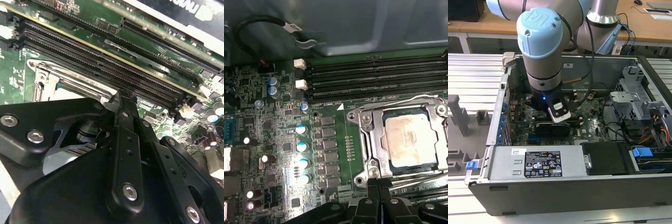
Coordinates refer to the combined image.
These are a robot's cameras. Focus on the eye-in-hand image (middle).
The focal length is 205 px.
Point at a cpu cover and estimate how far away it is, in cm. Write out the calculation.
Pixel: (376, 138)
Edges: (399, 101), (413, 184)
Apparent span = sqrt((413 - 399)^2 + (184 - 101)^2) = 84 px
Physical span ≈ 7.4 cm
Distance from the camera = focal length * physical span / apparent span = 205 * 7.4 / 84 = 18.1 cm
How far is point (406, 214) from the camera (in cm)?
9.9
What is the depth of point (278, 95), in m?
0.186
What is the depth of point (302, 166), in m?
0.165
